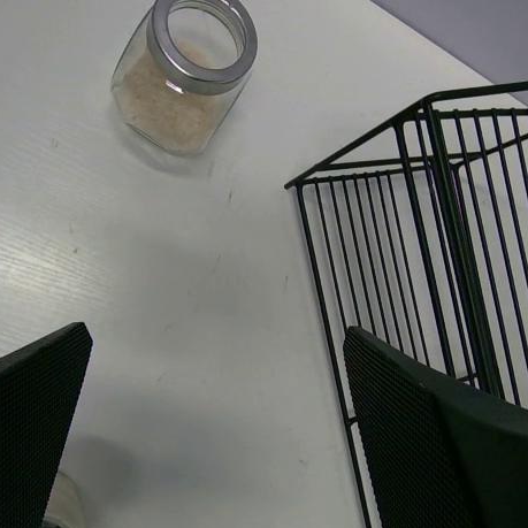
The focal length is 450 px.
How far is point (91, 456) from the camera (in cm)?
31.9
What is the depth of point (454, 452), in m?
0.07
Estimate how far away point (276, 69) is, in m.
0.41
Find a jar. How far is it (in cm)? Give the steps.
Position in the image: (183, 68)
Endpoints: (133, 33), (237, 97)
Apparent span = √((237 - 133)² + (97 - 33)²) = 122 px
Physical span ≈ 7.5 cm
Depth = focal length · physical span / apparent span = 450 · 7.5 / 122 = 27.7 cm
